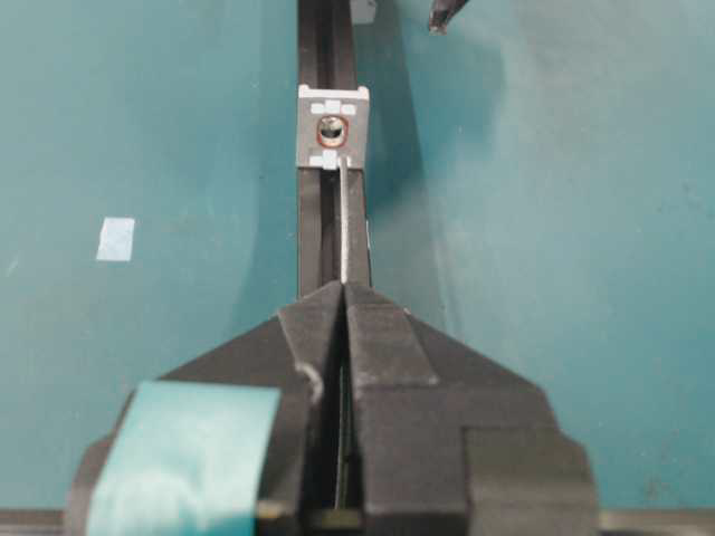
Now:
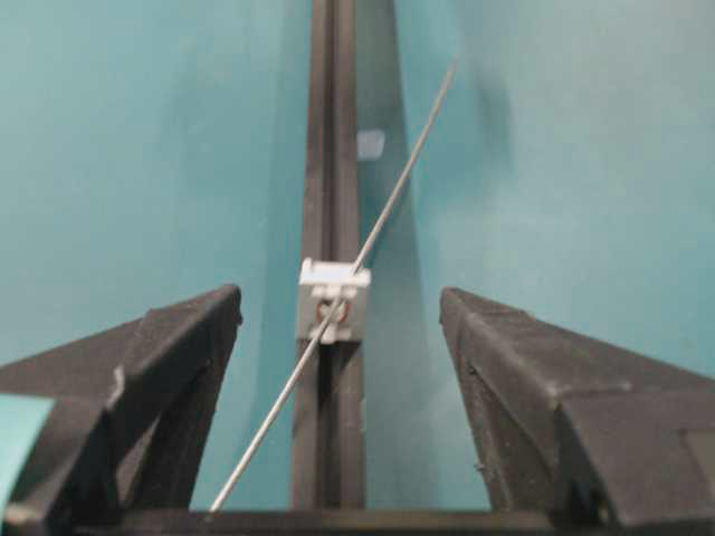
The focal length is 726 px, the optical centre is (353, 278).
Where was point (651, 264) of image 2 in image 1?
[649, 114]
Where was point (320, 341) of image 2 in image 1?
[320, 168]
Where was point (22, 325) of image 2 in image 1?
[19, 182]
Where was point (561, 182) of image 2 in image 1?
[557, 41]
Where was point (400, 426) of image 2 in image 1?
[402, 265]
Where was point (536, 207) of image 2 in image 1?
[533, 64]
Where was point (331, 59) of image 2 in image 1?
out of view
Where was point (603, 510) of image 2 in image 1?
on the gripper
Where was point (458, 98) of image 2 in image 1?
out of view
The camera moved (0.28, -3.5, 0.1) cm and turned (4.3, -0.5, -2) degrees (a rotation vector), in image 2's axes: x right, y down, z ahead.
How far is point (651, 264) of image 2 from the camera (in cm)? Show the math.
Match in image 1: (649, 114)
Lens distortion: small
Corrected for the turn = (649, 114) rotated by (-4.3, 0.5, 2) degrees = (657, 180)
Disparity in y = 180 - 264 = -84 px
Pixels from centre = 180 - 278 = -98 px
Depth = (focal length * move down - pixels from centre * move ahead) / disparity = (726 * (-3.5) - (-98) * 0.1) / (-84) = (-2541 - (-9.8)) / (-84) = -2531.2 / (-84) = 30.1 cm
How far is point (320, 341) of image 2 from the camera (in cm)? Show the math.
Match in image 1: (320, 168)
Lens distortion: small
Corrected for the turn = (320, 168) rotated by (-4.3, 0.5, 2) degrees = (329, 222)
Disparity in y = 222 - 341 = -119 px
Pixels from centre = 222 - 278 = -56 px
Depth = (focal length * move down - pixels from centre * move ahead) / disparity = (726 * (-3.5) - (-56) * 0.1) / (-119) = (-2541 - (-5.6)) / (-119) = -2535.4 / (-119) = 21.3 cm
